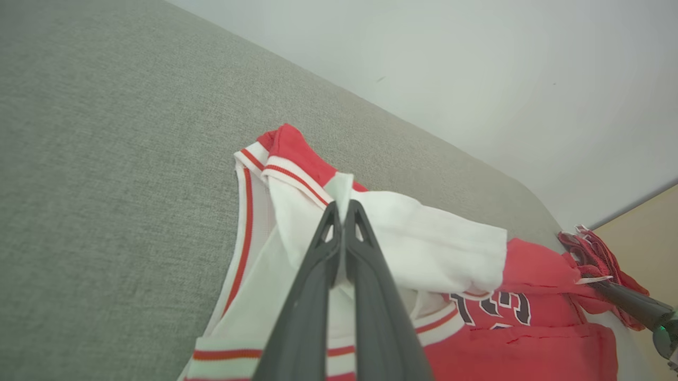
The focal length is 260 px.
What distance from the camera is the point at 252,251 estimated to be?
0.489ft

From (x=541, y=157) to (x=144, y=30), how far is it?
97.7cm

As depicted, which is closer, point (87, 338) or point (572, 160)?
point (87, 338)

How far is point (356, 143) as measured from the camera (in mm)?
278

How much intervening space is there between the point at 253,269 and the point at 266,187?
5.9 centimetres

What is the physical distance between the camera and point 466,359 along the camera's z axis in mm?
173

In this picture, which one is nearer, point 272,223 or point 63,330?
point 63,330

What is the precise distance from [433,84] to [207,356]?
629mm

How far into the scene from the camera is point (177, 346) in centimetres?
11.1

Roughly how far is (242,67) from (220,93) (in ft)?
0.22

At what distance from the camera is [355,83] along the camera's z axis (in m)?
0.55

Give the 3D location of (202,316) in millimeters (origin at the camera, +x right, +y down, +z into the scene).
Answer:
(-66, 56, 121)

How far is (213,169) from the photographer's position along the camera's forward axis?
6.50 inches

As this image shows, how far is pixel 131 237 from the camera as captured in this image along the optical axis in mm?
122

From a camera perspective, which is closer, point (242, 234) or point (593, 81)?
point (242, 234)

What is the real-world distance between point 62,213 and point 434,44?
60.5 cm

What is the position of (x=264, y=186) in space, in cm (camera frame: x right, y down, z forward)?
(-5.2, -1.0, 17.8)

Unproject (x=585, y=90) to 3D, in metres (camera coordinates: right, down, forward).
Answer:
(0.628, -0.282, 0.621)

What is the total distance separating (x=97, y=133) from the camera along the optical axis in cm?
13.9

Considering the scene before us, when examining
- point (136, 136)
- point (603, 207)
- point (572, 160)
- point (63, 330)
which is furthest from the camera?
point (603, 207)

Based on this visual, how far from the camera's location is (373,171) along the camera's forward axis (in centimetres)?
26.1

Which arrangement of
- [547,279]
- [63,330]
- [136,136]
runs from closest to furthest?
[63,330] < [136,136] < [547,279]

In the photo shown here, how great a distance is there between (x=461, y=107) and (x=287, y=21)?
439mm
